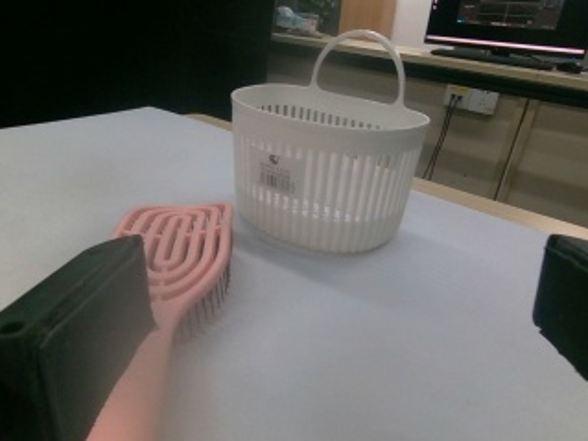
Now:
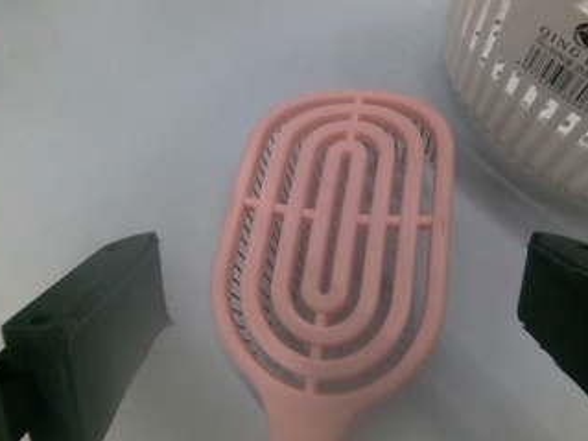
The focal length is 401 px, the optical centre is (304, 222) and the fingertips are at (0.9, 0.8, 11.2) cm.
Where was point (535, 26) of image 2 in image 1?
[258, 163]
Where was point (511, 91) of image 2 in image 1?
[261, 198]
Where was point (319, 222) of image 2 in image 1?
[164, 237]
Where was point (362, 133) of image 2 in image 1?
[189, 213]
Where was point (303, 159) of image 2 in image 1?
[155, 220]
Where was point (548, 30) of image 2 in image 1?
[262, 162]
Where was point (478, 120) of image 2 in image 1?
[254, 225]
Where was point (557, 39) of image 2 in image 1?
[265, 164]
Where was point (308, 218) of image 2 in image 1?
[158, 237]
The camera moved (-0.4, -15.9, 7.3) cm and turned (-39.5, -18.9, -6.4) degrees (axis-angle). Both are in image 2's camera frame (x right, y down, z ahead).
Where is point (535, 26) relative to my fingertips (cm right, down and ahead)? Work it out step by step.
In image 1: (258, 163)
Lens distortion: small
Without the rotation = (258, 163) rotated by (39.5, 18.9, 6.4) degrees = (441, -230)
Parallax in y = -230 − 26 = -256 px
Pixels from centre = -230 − 222 = -452 px
Depth = (focal length × move down − pixels from centre × move ahead) ÷ parallax = (401 × (-15.9) − (-452) × 7.3) ÷ (-256) = (-6375.9 − (-3299.6)) ÷ (-256) = -3076.3 ÷ (-256) = 12.0 cm
Right of the camera = (x − centre x) × depth ÷ focal length = (535 − 304) × 12.0 ÷ 401 = 6.9 cm
Down from the camera = (y − centre y) × depth ÷ focal length = (26 − 222) × 12.0 ÷ 401 = -5.9 cm
From the fingertips = (right, down, depth) − fingertips = (6.9, -5.9, 12.0) − (0.9, 0.8, 11.2) = (6.0, -6.7, 0.8) cm
Between the fingers? no
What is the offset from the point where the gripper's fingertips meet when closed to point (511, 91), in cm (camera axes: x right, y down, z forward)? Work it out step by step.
In image 1: (261, 198)
Lens distortion: small
Without the rotation = (261, 198) rotated by (39.5, 18.9, 6.4) degrees = (435, -158)
Parallax in y = -158 − 91 = -249 px
Pixels from centre = -158 − 222 = -380 px
Depth = (focal length × move down − pixels from centre × move ahead) ÷ parallax = (401 × (-15.9) − (-380) × 7.3) ÷ (-249) = (-6375.9 − (-2774)) ÷ (-249) = -3601.9 ÷ (-249) = 14.5 cm
Right of the camera = (x − centre x) × depth ÷ focal length = (511 − 304) × 14.5 ÷ 401 = 7.5 cm
Down from the camera = (y − centre y) × depth ÷ focal length = (91 − 222) × 14.5 ÷ 401 = -4.7 cm
From the fingertips = (right, down, depth) − fingertips = (7.5, -4.7, 14.5) − (0.9, 0.8, 11.2) = (6.6, -5.5, 3.3) cm
Between the fingers? no
